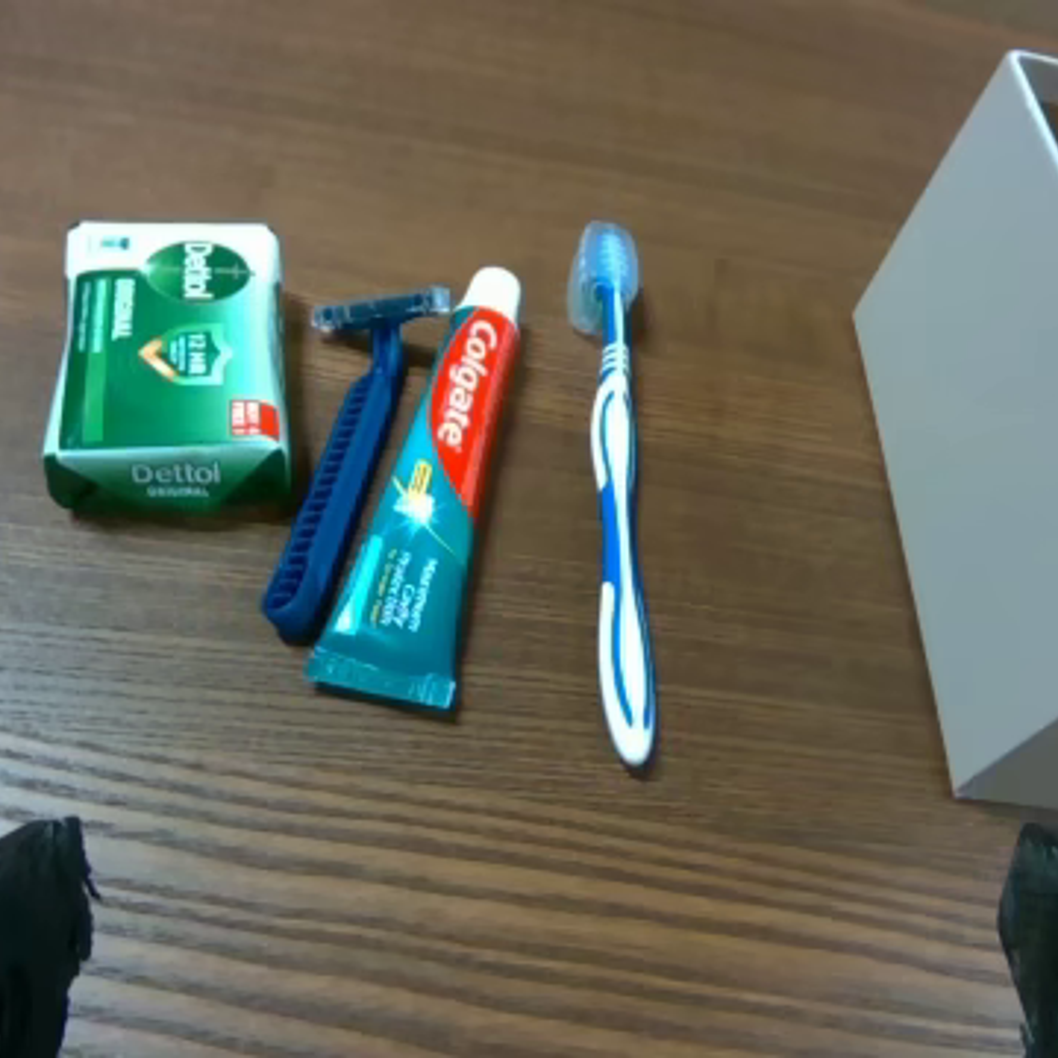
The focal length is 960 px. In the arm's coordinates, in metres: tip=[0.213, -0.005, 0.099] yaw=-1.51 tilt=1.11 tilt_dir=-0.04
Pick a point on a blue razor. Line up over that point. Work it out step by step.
Blue razor: at (298, 598)
Where the gripper would land: (430, 1052)
Error right in the picture: about -0.040 m
Error up in the picture: about 0.094 m
Picture right, in the arm's axes = (cos(yaw), sin(yaw)) = (cos(-1.51), sin(-1.51)) = (0.061, -0.998)
Picture up, in the arm's axes = (-sin(yaw), cos(yaw)) = (0.998, 0.061)
Move = error right * picture right + error up * picture up = -0.040 * (0.061, -0.998) + 0.094 * (0.998, 0.061) = (0.091, 0.046) m
New position = tip + move = (0.213, -0.005) + (0.091, 0.046) = (0.304, 0.041) m
Distance to move = sqrt(0.091^2 + 0.046^2) = 0.102 m
Lined up before moving (within 0.02 m)? 0.102 >= 0.02, so no
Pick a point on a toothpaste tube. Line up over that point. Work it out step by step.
Toothpaste tube: at (383, 656)
Where the gripper would land: (430, 1052)
Error right in the picture: about -0.018 m
Error up in the picture: about 0.082 m
Picture right, in the arm's axes = (cos(yaw), sin(yaw)) = (cos(-1.51), sin(-1.51)) = (0.061, -0.998)
Picture up, in the arm's axes = (-sin(yaw), cos(yaw)) = (0.998, 0.061)
Move = error right * picture right + error up * picture up = -0.018 * (0.061, -0.998) + 0.082 * (0.998, 0.061) = (0.081, 0.023) m
New position = tip + move = (0.213, -0.005) + (0.081, 0.023) = (0.294, 0.018) m
Distance to move = sqrt(0.081^2 + 0.023^2) = 0.084 m
Lined up before moving (within 0.02 m)? 0.084 >= 0.02, so no
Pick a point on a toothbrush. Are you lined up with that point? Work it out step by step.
Toothbrush: at (603, 274)
Where the gripper would land: (430, 1052)
Error right in the picture: about 0.035 m
Error up in the picture: about 0.219 m
Picture right, in the arm's axes = (cos(yaw), sin(yaw)) = (cos(-1.51), sin(-1.51)) = (0.061, -0.998)
Picture up, in the arm's axes = (-sin(yaw), cos(yaw)) = (0.998, 0.061)
Move = error right * picture right + error up * picture up = 0.035 * (0.061, -0.998) + 0.219 * (0.998, 0.061) = (0.221, -0.022) m
New position = tip + move = (0.213, -0.005) + (0.221, -0.022) = (0.434, -0.027) m
Distance to move = sqrt(0.221^2 + (-0.022)^2) = 0.222 m
Lined up (within 0.02 m)? 0.222 >= 0.02, so no
